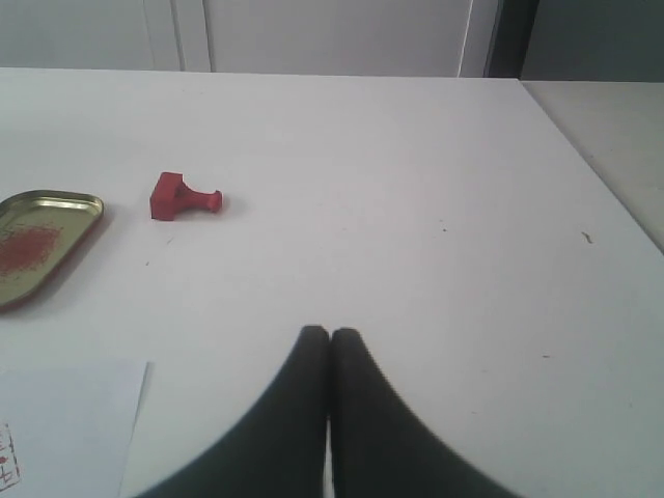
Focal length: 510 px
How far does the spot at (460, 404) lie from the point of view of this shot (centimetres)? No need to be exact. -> Close to 29 centimetres.
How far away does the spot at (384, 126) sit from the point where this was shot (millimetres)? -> Approximately 576 millimetres.
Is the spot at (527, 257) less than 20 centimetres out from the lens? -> no
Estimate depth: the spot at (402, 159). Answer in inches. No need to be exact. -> The depth is 20 inches.
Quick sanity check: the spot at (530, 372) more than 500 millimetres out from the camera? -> no
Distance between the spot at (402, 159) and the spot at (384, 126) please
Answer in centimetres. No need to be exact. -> Just about 8 centimetres.
